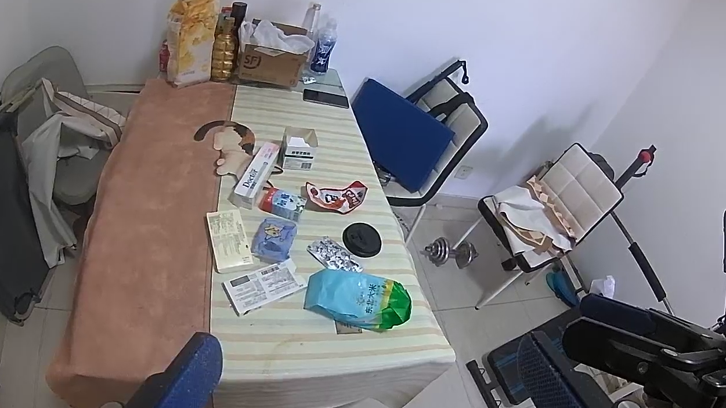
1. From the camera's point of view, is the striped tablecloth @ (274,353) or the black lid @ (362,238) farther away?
For the black lid @ (362,238) versus the striped tablecloth @ (274,353), the deeper object is the black lid.
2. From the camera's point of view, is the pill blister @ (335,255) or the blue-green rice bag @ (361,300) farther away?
For the blue-green rice bag @ (361,300) versus the pill blister @ (335,255), the deeper object is the pill blister.
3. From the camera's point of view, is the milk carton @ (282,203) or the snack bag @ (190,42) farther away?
For the snack bag @ (190,42) versus the milk carton @ (282,203), the deeper object is the snack bag.
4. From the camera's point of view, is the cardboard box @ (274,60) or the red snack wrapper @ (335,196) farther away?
For the red snack wrapper @ (335,196) versus the cardboard box @ (274,60), the deeper object is the cardboard box.
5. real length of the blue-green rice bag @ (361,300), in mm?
Based on the photo, the length of the blue-green rice bag @ (361,300) is estimated at 202 millimetres.
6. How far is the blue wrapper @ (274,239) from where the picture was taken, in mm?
The depth of the blue wrapper @ (274,239) is 707 millimetres.
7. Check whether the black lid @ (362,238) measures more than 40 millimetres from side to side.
Yes.
